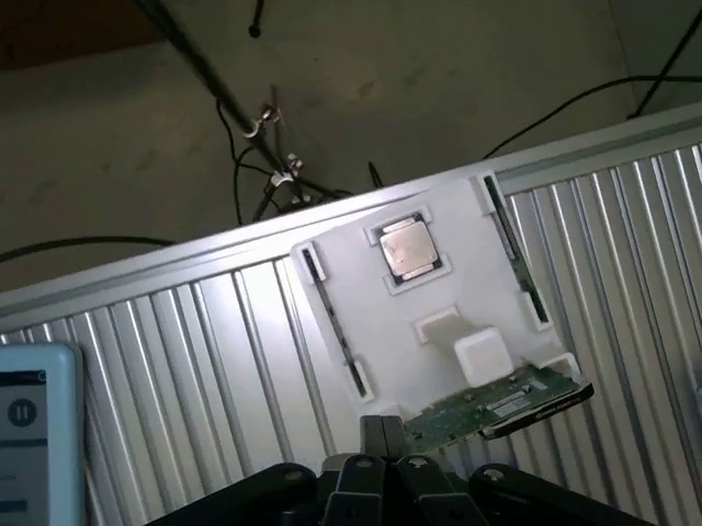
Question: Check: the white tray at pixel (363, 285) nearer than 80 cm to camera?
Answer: yes

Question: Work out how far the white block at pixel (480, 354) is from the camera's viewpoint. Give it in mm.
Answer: Close to 246 mm.

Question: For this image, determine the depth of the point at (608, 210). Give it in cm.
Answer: About 39.9 cm.

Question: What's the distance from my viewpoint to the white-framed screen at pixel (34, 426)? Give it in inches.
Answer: Maybe 14.2 in.

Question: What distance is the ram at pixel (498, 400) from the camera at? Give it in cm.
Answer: That's 33.9 cm.

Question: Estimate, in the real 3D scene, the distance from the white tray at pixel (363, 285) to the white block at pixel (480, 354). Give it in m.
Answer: They're about 0.158 m apart.

